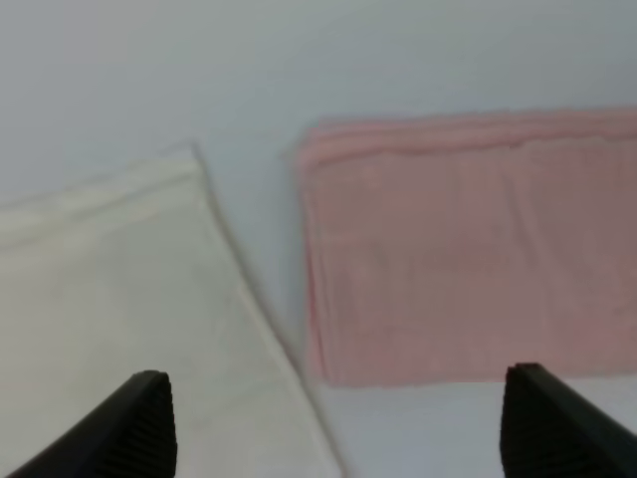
Question: i need the depth for the pink towel seen at (468, 248)
Round it. Tell me briefly.
Answer: It's about 28 cm away.

Question: What lateral offset do the fingertips have to make up to be aligned with the pink towel seen at (468, 248)? Round it. Tell me briefly.
Answer: 7 cm right or so.

Question: Compute the distance along the gripper's forward axis from the finger tips to the cream-white towel seen at (119, 300). Round it. Tell me briefly.
Answer: 15 cm forward.

Question: Do you need to move left to be aligned with the cream-white towel seen at (119, 300)? True or false?
Answer: True

